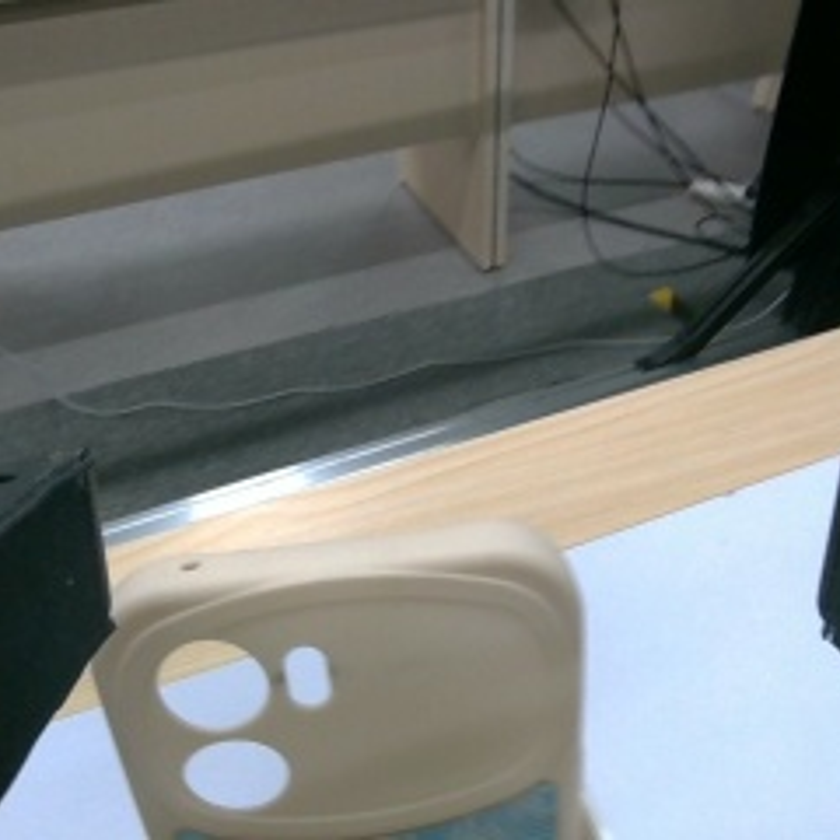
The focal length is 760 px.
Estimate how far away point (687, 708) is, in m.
0.273
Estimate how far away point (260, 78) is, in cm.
134.9
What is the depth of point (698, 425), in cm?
41.0
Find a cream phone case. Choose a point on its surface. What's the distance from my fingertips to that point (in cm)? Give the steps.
Where the fingertips would meet: pixel (465, 471), depth ≈ 11.4 cm
Cream phone case: pixel (344, 673), depth ≈ 12.6 cm
Forward = object depth − fingertip depth = 12.6 − 11.4 = 1.2 cm
Right of the fingertips ≈ -1.9 cm
Down from the fingertips ≈ 3.4 cm
Straight-line distance = √(forward² + right² + down²) = √(1.2² + (-1.9)² + 3.4²) = 4.1 cm
